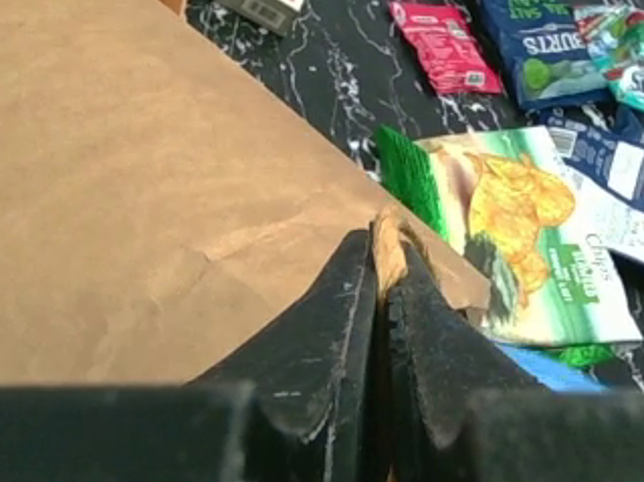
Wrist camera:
Distance from camera to the spot at (443,152) minus distance to the spot at (57,210): what is it? Round it.
Answer: 34 cm.
What is the depth value of the spot at (402,164)? Round it.
Answer: 58 cm.
Which is the closer of the two, the spot at (338,87) or the spot at (75,323)?
Answer: The spot at (75,323).
What depth does the camera see the spot at (544,202) at? Round it.
Answer: 59 cm.
Say the depth of the spot at (370,49). Round it.
Answer: 66 cm.
